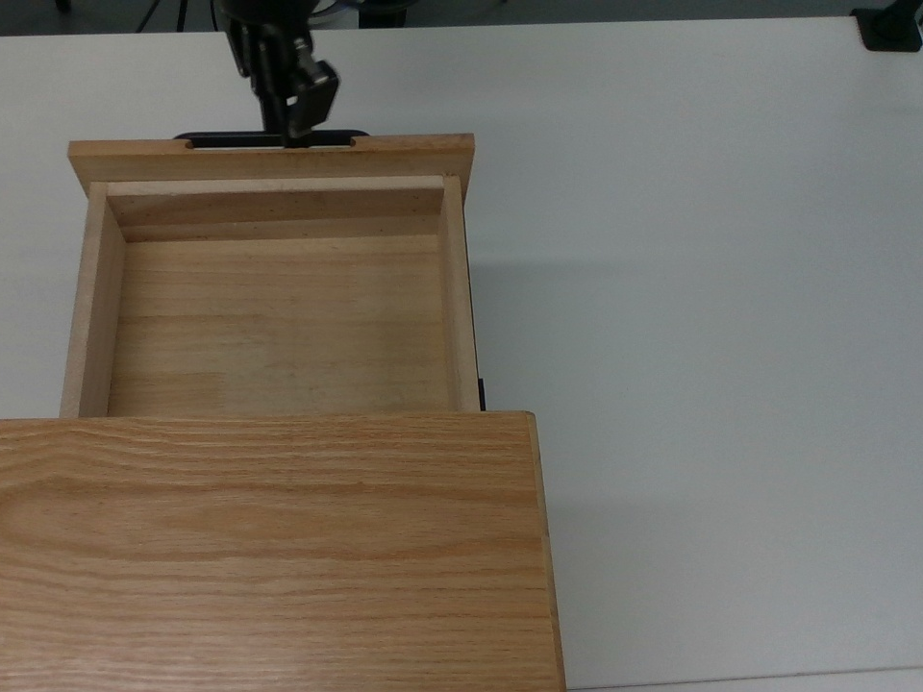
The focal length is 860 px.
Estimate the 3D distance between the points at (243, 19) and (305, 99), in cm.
6.6
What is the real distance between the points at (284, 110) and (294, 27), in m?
0.073
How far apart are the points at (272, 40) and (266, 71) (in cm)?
2.6
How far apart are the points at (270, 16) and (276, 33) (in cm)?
2.3
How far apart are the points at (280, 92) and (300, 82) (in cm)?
4.2
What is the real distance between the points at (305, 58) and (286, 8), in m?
0.036
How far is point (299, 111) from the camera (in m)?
0.617
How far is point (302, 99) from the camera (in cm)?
60.3
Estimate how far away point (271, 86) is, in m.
0.629
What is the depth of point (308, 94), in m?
0.591
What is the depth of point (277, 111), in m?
0.692
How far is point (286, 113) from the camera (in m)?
0.643
